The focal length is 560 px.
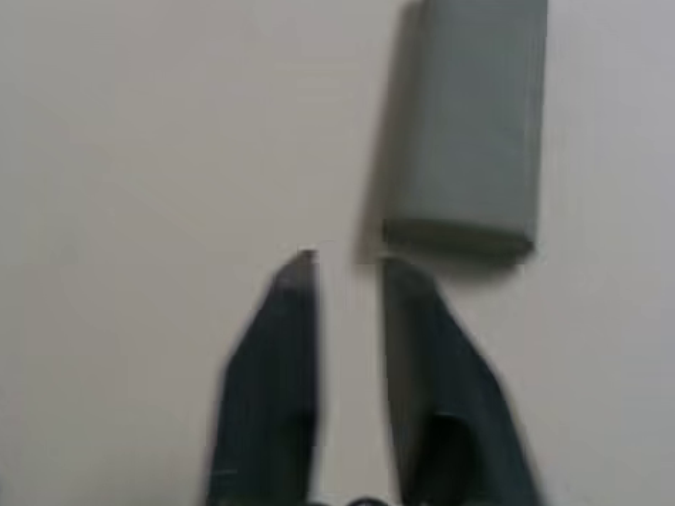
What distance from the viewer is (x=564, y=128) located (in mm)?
277

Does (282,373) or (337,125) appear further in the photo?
(337,125)

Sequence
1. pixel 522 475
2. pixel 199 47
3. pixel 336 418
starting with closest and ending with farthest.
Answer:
1. pixel 522 475
2. pixel 336 418
3. pixel 199 47

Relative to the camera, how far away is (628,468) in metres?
0.208

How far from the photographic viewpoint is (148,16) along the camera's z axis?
0.991 ft

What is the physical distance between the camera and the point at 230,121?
268 mm

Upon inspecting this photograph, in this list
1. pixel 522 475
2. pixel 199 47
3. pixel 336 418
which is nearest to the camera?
pixel 522 475

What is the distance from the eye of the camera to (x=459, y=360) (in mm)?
95

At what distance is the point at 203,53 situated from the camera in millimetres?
288

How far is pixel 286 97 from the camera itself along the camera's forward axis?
27.5cm

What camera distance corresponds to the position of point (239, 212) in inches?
9.73

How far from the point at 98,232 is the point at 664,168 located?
25.6 centimetres

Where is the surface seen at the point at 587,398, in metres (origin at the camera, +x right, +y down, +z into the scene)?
(0.094, 0.055, 0.219)

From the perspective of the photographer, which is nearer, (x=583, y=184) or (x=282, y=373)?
(x=282, y=373)

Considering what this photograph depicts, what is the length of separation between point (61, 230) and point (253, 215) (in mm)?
87

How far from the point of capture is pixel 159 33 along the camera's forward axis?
0.295 m

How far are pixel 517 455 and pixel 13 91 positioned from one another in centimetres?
29.6

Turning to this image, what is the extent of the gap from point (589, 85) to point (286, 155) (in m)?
0.157

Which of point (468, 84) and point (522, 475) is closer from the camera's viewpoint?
point (522, 475)

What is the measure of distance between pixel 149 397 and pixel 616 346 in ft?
0.600

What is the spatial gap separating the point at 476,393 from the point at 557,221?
0.604 feet

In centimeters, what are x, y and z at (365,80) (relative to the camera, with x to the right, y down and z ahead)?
(1.4, -8.7, 28.4)

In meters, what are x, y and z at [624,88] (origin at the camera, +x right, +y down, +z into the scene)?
(0.142, -0.082, 0.287)
